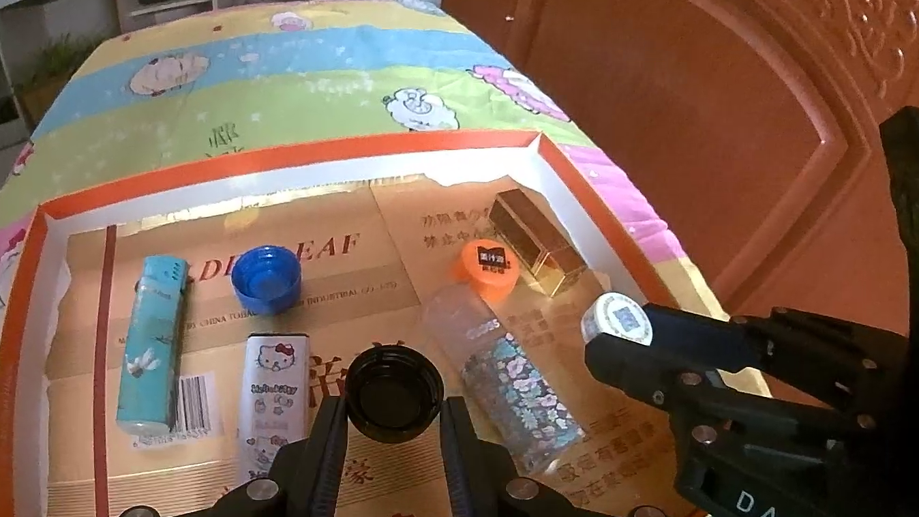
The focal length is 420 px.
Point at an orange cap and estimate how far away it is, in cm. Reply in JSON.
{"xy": [486, 269], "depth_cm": 18.9}
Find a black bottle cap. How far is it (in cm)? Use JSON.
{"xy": [395, 393], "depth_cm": 12.9}
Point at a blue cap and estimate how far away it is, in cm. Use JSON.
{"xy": [266, 279], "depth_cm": 17.9}
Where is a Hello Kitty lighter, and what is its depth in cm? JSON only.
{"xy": [271, 400], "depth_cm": 14.0}
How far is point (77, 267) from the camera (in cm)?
17.5
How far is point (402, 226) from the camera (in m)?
0.217
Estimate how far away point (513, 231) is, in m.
0.211
